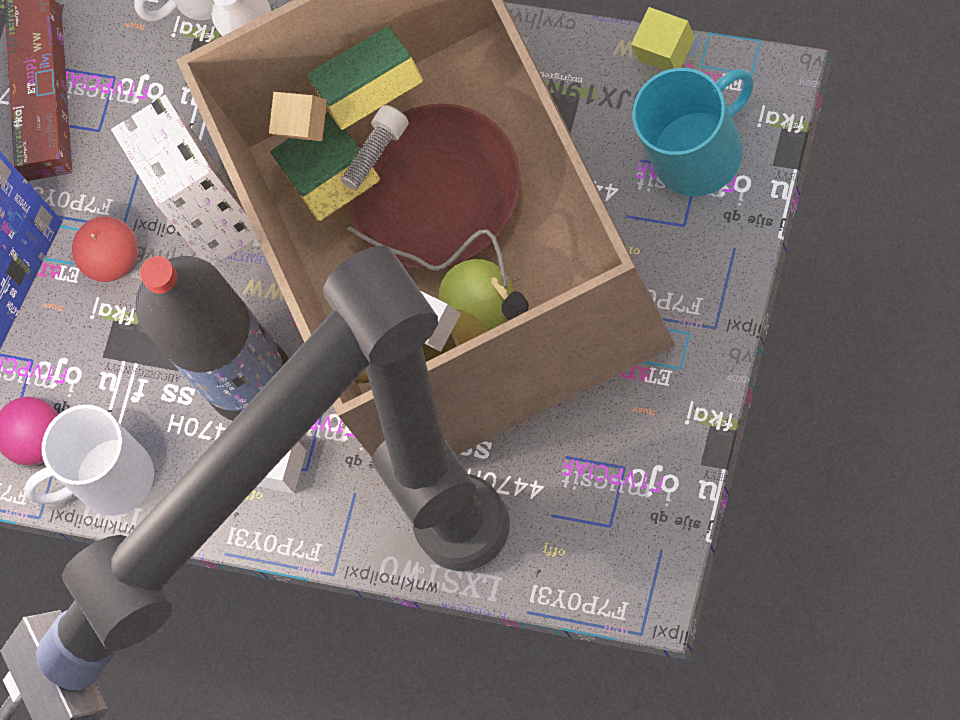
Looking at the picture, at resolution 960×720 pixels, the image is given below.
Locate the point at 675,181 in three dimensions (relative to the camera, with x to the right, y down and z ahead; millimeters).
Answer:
(187, -171, 3743)

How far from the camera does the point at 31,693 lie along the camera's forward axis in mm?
3436

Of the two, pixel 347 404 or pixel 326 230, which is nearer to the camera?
pixel 347 404

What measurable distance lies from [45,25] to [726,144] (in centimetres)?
72.3

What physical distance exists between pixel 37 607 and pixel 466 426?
1060 millimetres

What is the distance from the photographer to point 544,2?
15.413ft

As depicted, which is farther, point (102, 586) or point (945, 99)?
point (945, 99)

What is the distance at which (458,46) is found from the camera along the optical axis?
3.875 metres

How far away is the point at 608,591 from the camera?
366.3 cm

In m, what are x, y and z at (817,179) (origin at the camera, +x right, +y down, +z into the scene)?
(0.393, -0.210, 4.549)

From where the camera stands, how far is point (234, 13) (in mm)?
3791

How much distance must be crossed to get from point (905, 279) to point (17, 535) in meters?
1.086

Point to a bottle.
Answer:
[206,331]

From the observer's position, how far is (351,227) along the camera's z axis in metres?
3.788

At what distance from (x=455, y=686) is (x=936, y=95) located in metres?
0.885

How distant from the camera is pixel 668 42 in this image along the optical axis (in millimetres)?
3783

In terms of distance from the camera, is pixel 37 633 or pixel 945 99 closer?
pixel 37 633

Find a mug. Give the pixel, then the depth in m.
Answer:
(691, 128), 3.791 m

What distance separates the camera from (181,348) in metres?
3.590
